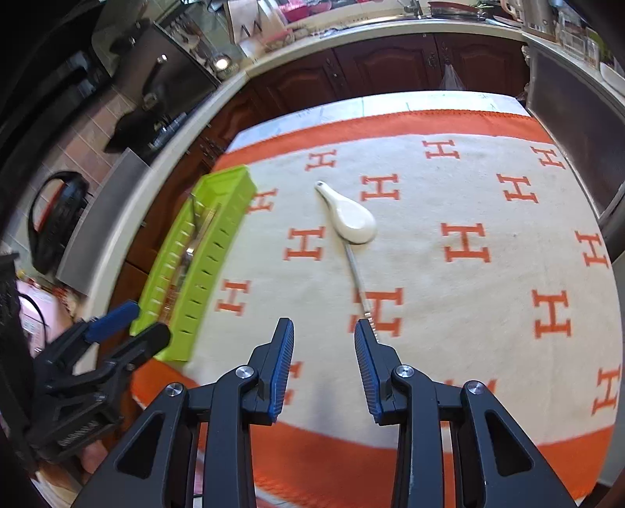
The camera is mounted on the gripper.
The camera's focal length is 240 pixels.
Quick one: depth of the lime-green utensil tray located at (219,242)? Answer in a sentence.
The camera is separated from the lime-green utensil tray located at (219,242) by 30.4 centimetres.
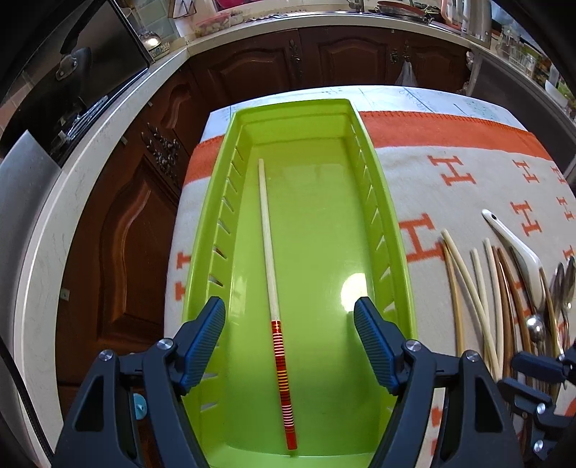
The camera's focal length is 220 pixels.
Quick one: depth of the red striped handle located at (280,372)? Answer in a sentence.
The camera is separated from the red striped handle located at (280,372) by 12.3 centimetres.
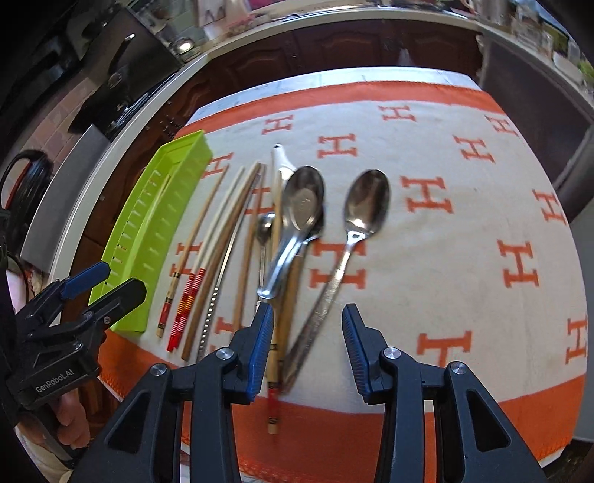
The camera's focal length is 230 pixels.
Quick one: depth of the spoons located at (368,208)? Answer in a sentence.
The camera is separated from the spoons located at (368,208) by 18.6 centimetres.
